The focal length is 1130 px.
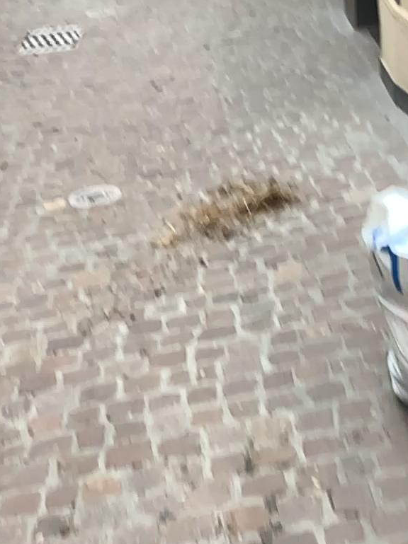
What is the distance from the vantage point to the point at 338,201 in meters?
4.04

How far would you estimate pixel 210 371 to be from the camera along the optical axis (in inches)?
120

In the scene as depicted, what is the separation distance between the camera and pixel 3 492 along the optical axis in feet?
8.86

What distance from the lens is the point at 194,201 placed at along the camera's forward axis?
168 inches

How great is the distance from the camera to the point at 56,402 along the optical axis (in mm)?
3050

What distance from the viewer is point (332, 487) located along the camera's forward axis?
2482mm

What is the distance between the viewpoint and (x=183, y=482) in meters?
2.60

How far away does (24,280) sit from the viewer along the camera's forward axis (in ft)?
12.8

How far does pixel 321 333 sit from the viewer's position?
313 cm
